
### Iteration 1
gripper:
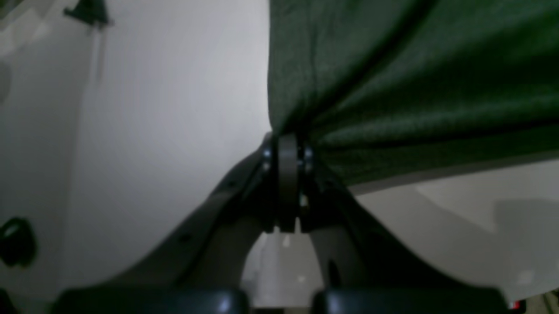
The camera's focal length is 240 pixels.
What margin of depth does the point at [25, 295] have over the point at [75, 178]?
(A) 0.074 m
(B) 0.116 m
(B) 0.116 m
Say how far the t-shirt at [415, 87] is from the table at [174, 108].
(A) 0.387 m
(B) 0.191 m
(B) 0.191 m
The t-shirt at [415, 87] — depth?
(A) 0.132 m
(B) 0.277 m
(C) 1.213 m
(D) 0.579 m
(A) 0.132 m
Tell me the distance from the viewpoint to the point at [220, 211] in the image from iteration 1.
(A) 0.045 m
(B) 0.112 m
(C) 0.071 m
(C) 0.071 m
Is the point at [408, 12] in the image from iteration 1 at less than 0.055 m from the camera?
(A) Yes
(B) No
(B) No

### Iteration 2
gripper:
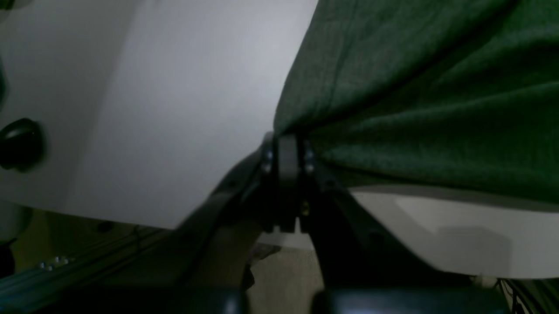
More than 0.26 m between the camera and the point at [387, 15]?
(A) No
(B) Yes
(A) No
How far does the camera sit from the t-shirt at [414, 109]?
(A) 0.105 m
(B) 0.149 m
(B) 0.149 m
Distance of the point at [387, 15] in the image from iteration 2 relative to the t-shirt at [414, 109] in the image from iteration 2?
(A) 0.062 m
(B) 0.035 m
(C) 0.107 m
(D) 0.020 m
(A) 0.062 m
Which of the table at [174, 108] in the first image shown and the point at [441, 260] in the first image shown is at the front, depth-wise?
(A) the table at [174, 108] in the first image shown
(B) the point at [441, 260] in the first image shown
(B) the point at [441, 260] in the first image shown

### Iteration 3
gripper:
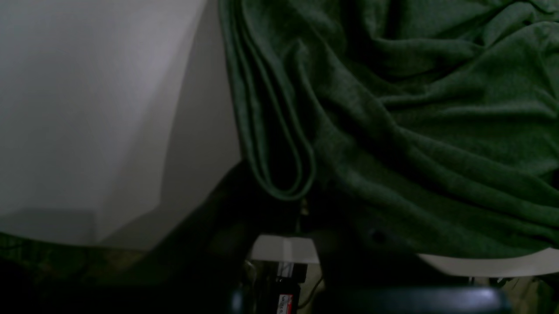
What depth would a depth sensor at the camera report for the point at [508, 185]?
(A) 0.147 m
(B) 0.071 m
(A) 0.147 m
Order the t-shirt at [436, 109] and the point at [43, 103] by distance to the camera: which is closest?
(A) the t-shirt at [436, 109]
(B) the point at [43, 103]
(B) the point at [43, 103]
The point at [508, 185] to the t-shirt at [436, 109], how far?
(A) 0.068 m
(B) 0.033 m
(A) 0.068 m

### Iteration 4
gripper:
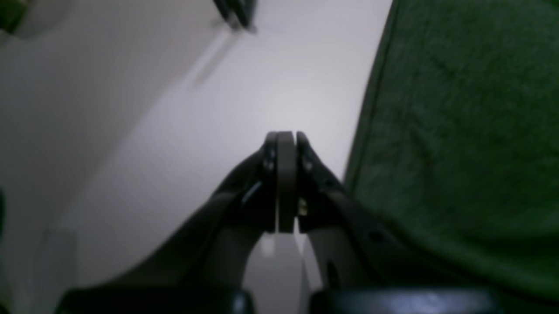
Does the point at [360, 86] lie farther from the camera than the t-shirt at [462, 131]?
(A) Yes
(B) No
(A) Yes
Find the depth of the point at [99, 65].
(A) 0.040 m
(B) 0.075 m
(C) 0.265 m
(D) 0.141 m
(C) 0.265 m
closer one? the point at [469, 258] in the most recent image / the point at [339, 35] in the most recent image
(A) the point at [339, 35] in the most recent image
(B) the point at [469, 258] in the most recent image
(B) the point at [469, 258] in the most recent image

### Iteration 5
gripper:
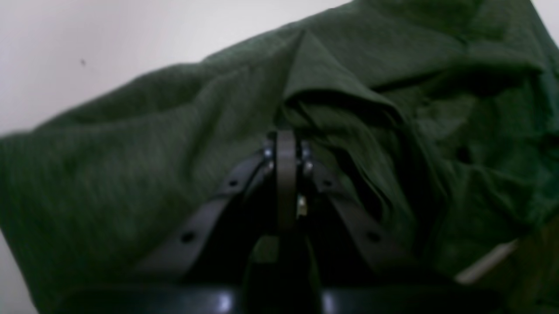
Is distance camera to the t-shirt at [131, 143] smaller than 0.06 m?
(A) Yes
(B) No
(B) No
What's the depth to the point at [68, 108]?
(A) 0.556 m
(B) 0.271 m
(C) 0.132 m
(C) 0.132 m
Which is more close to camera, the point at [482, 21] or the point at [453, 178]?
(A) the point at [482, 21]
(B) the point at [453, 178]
(B) the point at [453, 178]
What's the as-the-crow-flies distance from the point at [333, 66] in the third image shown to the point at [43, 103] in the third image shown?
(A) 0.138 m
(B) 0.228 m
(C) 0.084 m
(A) 0.138 m

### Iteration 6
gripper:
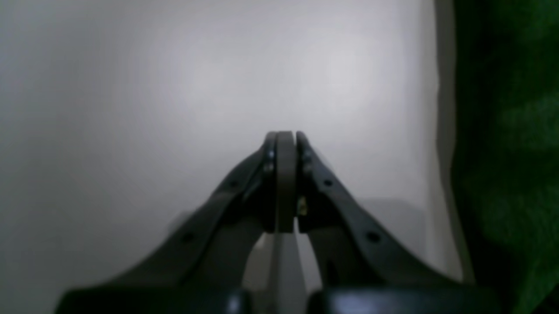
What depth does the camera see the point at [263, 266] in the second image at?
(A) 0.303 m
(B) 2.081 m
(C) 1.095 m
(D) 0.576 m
(C) 1.095 m
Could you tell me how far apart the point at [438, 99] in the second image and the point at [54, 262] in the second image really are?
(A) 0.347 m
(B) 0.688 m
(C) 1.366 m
(B) 0.688 m
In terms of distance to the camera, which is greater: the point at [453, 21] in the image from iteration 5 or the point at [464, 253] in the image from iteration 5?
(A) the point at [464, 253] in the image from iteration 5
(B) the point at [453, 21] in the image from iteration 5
(B) the point at [453, 21] in the image from iteration 5
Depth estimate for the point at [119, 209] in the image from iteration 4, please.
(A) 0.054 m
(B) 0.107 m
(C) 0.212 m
(C) 0.212 m
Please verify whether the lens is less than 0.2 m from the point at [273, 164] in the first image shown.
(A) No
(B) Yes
(B) Yes
